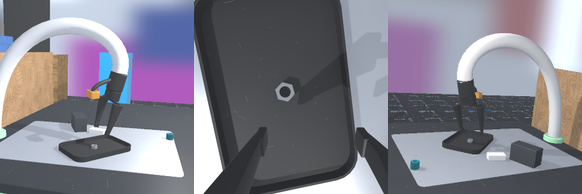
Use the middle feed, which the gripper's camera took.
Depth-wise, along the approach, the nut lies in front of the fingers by 4.3 cm.
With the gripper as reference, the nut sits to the left.
